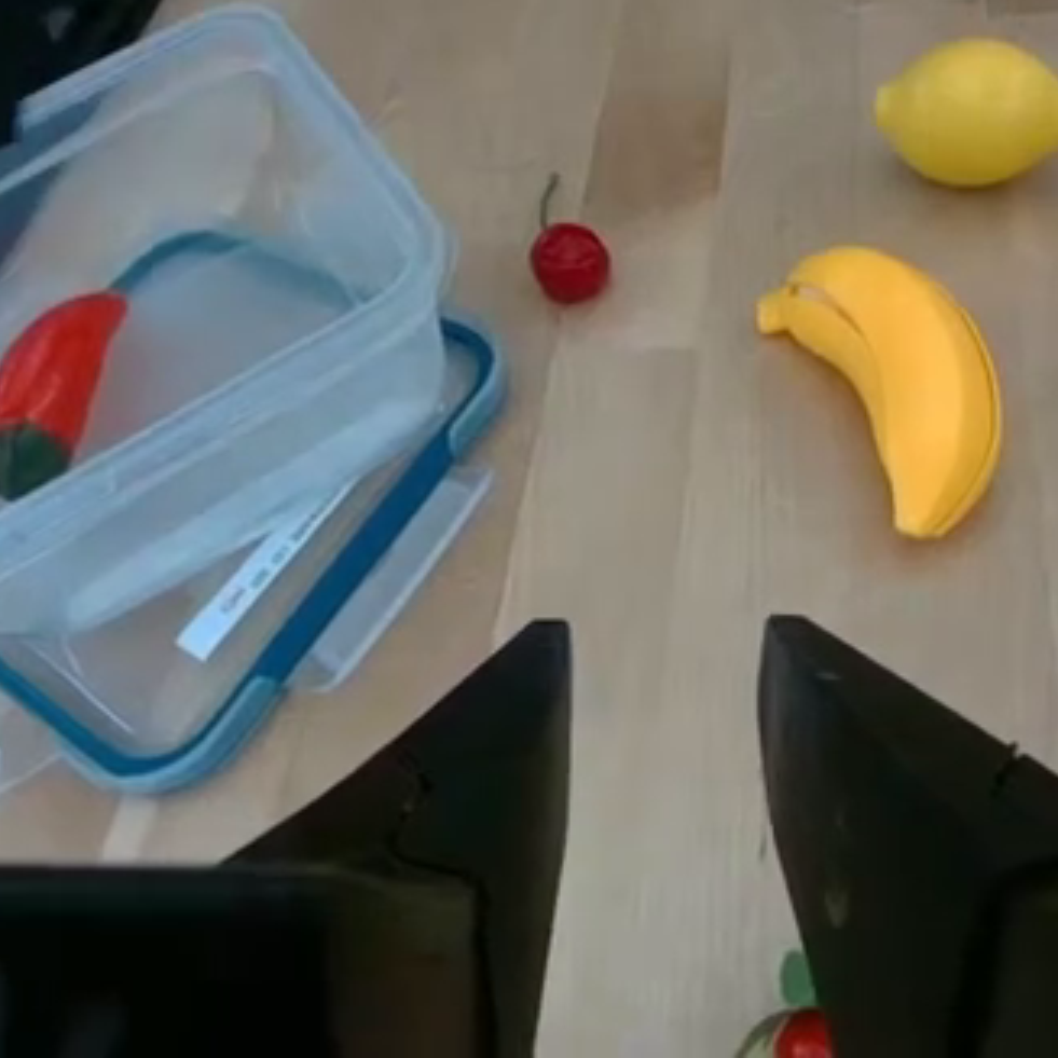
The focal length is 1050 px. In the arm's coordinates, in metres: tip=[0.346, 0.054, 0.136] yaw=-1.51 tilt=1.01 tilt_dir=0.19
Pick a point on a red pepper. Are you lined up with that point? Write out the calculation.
Red pepper: pixel (43, 396)
Where the gripper would land if lowered vertically: (760, 977)
Error right in the picture ≈ -0.198 m
Error up in the picture ≈ 0.164 m
Picture right, in the arm's axes = (cos(yaw), sin(yaw)) = (cos(-1.51), sin(-1.51)) = (0.061, -0.998)
Picture up, in the arm's axes = (-sin(yaw), cos(yaw)) = (0.998, 0.061)
Move = error right × picture right + error up × picture up = -0.198 × (0.061, -0.998) + 0.164 × (0.998, 0.061) = (0.152, 0.208) m
Target = tip + move = (0.346, 0.054) + (0.152, 0.208) = (0.498, 0.262) m
Length of the move = √(0.152² + 0.208²) = 0.258 m
Lined up (within 0.02 m)? 0.258 ≥ 0.02, so no
